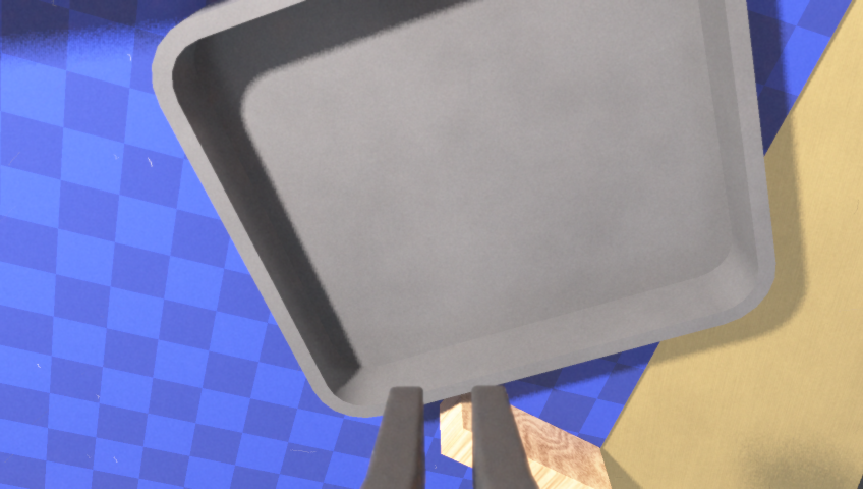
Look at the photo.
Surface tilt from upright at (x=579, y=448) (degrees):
0
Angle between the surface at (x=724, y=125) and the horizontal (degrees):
90
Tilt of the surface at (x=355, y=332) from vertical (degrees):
90
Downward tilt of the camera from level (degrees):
61
